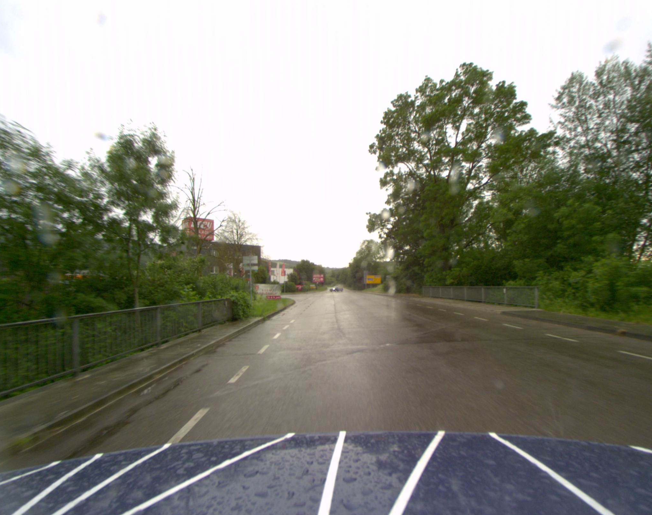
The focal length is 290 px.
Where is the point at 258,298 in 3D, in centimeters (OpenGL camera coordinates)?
(-619, -391, -2769)

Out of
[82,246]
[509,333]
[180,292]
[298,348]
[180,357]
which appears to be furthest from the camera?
[180,292]

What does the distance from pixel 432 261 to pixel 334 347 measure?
20495 mm

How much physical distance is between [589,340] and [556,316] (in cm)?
425

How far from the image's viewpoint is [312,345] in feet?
25.7

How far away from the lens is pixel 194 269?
15803 millimetres

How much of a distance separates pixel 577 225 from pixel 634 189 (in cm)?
761

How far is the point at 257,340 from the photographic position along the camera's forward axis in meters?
9.14

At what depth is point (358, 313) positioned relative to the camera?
51.7 ft

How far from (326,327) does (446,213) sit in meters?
16.1

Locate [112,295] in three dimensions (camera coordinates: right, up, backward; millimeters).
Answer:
(-7606, -1402, -10931)

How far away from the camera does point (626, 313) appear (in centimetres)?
921

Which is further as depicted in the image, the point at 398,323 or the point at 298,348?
the point at 398,323

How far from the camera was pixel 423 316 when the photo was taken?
42.9 ft

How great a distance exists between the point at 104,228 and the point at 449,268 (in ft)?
84.3

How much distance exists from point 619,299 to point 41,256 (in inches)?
759

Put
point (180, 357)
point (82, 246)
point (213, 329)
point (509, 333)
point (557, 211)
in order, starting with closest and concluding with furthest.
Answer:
point (180, 357)
point (509, 333)
point (82, 246)
point (213, 329)
point (557, 211)

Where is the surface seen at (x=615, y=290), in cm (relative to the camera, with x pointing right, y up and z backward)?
(1031, -115, -963)

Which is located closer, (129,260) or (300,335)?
(300,335)

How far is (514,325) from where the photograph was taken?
9748 millimetres

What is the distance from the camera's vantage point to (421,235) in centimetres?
2905

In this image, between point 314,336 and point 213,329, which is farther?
point 213,329

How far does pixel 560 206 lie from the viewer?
1809cm
